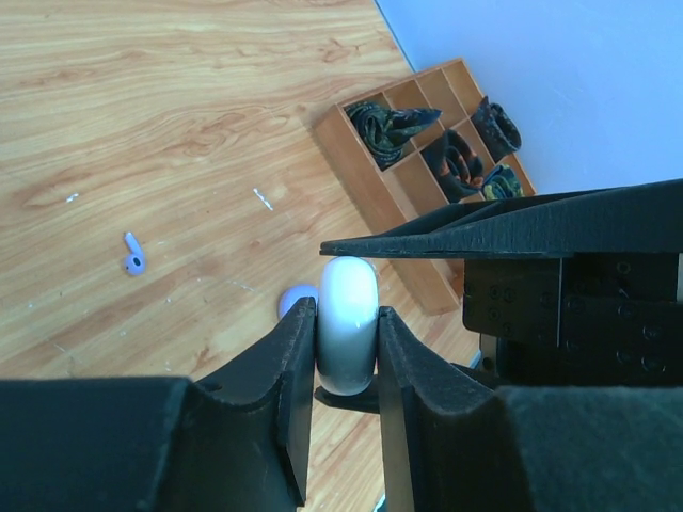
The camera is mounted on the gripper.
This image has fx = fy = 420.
Prompt: What distance separates point 584,292 from point 377,49?
1) 55.1 cm
2) 197.8 cm
3) 374.6 cm
4) 104.4 cm
Response: 1)

Prompt: Depth ordering question: point 581,357 in front of point 406,418 relative to the camera?
1) Yes
2) No
Response: 2)

Prompt: How far apart, point to point, are point 406,418 and point 649,37?
1) 103.4 cm
2) 68.4 cm
3) 236.1 cm
4) 156.2 cm
Response: 2)

Prompt: Give the 3D distance separating point 323,154 and point 581,357.
1) 21.5 cm
2) 36.8 cm
Response: 2)

Prompt: distance from camera to point 323,154?
1) 46.7 cm
2) 26.4 cm
Response: 1)

Prompt: which one is more distant point 377,49 or point 584,292
1) point 377,49
2) point 584,292
Response: 1)

